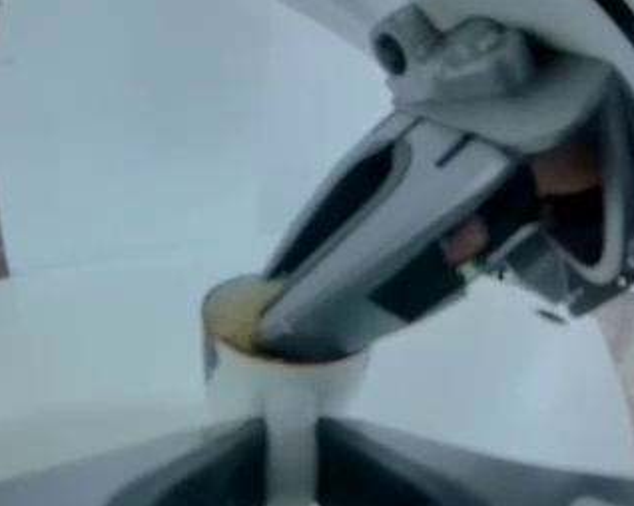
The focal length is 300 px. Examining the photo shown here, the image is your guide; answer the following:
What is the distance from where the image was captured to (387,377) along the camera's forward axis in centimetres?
24.7

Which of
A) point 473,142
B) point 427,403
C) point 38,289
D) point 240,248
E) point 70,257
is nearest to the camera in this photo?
point 473,142

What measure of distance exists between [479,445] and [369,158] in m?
0.21

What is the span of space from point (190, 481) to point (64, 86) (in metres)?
0.43

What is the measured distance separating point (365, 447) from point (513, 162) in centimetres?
8.1

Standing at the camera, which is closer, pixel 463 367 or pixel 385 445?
pixel 385 445

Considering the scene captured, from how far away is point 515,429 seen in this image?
0.658 ft

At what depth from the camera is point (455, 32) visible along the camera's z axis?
0.08 metres

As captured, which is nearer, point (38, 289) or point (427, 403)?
point (427, 403)

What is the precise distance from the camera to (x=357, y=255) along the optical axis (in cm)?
8.2

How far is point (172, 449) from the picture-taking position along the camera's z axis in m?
0.07

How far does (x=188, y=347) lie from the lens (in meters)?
0.24

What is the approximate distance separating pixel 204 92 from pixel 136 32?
0.433ft

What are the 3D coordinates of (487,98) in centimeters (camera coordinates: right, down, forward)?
(4.5, -4.1, 7.0)

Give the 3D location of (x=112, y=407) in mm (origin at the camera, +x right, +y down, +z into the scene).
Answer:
(-134, 103, 157)

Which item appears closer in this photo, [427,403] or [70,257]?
[427,403]

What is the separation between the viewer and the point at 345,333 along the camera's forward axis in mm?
90

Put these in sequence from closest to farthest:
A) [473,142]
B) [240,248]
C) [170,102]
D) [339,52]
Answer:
1. [473,142]
2. [170,102]
3. [240,248]
4. [339,52]

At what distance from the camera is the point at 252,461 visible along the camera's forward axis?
0.274 ft

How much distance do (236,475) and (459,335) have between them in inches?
12.59

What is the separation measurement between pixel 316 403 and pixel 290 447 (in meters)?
0.02

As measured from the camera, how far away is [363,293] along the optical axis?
81mm

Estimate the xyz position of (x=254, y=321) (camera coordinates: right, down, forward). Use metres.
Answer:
(-0.023, 0.026, 0.107)
